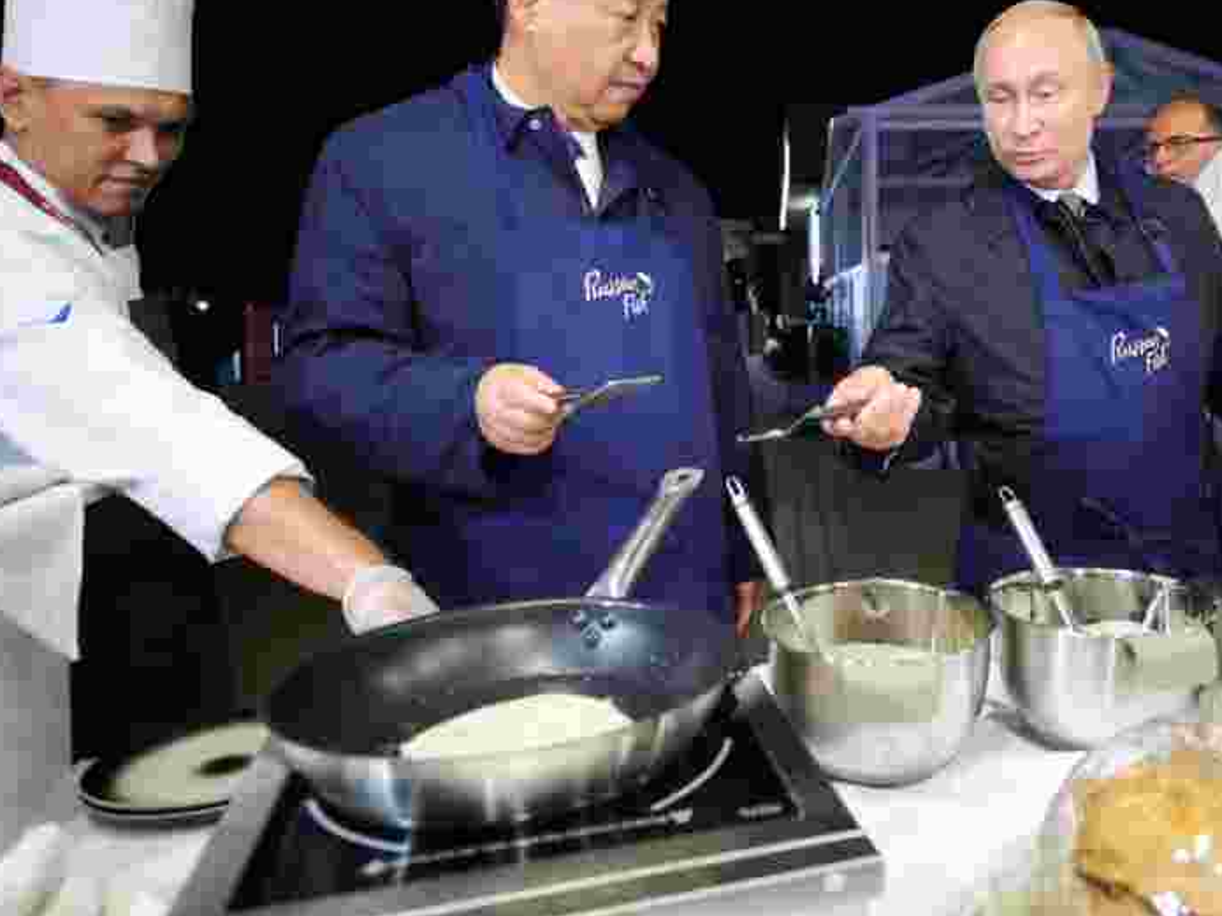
Identify whichever of pixel x=623, y=69 and the metal stove frame at pixel x=549, y=885 lies farther from the camera. Format: JSON
=> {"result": "pixel x=623, y=69"}
depth of pixel x=704, y=540
I need it in m. Format: JSON
=> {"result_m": 1.65}
1.7 m: is the black frying pan at pixel x=498, y=667 farther than that from the camera? Format: JSON
=> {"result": false}
How far is pixel x=507, y=556 from where the picture was taken? I need it in m. Format: JSON
=> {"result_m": 1.54}
dist the black frying pan at pixel x=498, y=667 to the metal stove frame at pixel x=549, y=885? I need it in m. Format: JSON
=> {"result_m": 0.26}
Determine the distance from pixel x=623, y=69 to pixel x=952, y=296. I need it in m. Format: JSON
=> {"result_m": 0.50}
